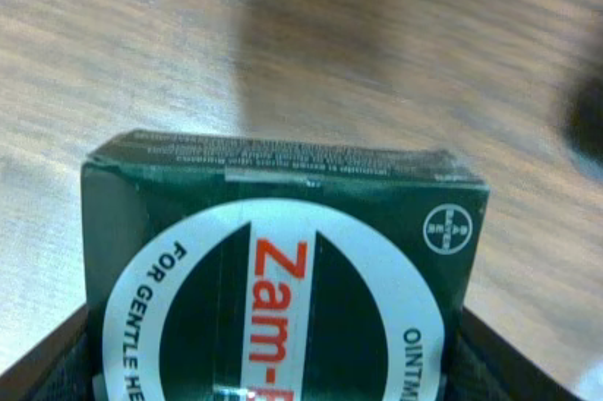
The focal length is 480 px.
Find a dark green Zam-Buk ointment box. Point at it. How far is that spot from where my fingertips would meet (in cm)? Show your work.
Where the fingertips would meet: pixel (251, 324), depth: about 9.5 cm
Dark green Zam-Buk ointment box: pixel (278, 250), depth: about 6.9 cm
Ahead = object depth - fingertip depth = 6.9 - 9.5 = -2.6 cm
Right of the fingertips: about 0.4 cm
Down from the fingertips: about -2.0 cm
Straight-line distance = sqrt(ahead^2 + right^2 + down^2) = sqrt((-2.6)^2 + 0.4^2 + (-2.0)^2) = 3.3 cm
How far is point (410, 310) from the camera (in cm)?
7.1
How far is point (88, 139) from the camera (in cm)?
17.9
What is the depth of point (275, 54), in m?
0.167
